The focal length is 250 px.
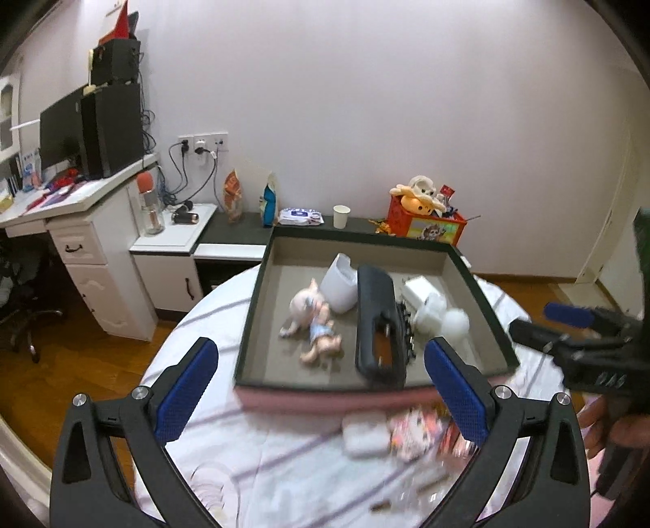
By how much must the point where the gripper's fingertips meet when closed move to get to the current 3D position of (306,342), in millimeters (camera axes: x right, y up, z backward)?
(-13, -48, -137)

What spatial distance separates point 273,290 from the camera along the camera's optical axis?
32.5cm

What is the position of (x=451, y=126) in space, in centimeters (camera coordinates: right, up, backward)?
(64.6, 68.4, -95.3)

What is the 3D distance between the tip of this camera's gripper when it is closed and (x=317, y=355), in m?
0.124

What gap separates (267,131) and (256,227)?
43.2 centimetres

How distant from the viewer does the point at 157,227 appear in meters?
0.890

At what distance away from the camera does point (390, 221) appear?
1168 mm

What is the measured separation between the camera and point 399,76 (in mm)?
817

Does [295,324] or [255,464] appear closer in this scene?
[255,464]

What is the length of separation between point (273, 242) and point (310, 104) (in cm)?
85.7

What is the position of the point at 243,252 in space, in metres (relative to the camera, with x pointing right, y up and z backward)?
(-0.286, 0.055, -0.920)

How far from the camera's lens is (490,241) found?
1.387 meters

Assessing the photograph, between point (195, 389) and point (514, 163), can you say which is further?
point (514, 163)

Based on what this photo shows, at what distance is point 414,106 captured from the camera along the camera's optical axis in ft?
2.969

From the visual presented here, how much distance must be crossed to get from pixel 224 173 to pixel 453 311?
1.104 meters

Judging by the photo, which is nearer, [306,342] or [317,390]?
[317,390]

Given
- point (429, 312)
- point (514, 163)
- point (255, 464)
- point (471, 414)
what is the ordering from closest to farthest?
point (471, 414) → point (255, 464) → point (429, 312) → point (514, 163)

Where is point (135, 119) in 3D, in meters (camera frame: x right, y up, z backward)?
(-0.792, 0.638, -0.718)

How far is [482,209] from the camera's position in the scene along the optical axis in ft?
4.068

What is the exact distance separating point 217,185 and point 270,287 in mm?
955

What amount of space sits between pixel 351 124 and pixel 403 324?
38.31 inches

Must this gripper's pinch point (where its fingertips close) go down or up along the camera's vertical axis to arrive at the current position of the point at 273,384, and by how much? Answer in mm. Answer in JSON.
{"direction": "down", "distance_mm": 53}

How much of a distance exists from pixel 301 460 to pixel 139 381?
105.8 cm

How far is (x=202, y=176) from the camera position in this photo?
1.041 meters

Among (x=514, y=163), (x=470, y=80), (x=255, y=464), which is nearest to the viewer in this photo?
(x=255, y=464)

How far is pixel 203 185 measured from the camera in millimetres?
1071

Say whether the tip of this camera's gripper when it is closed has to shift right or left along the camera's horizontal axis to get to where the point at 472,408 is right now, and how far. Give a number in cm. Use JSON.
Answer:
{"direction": "right", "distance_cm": 5.2}
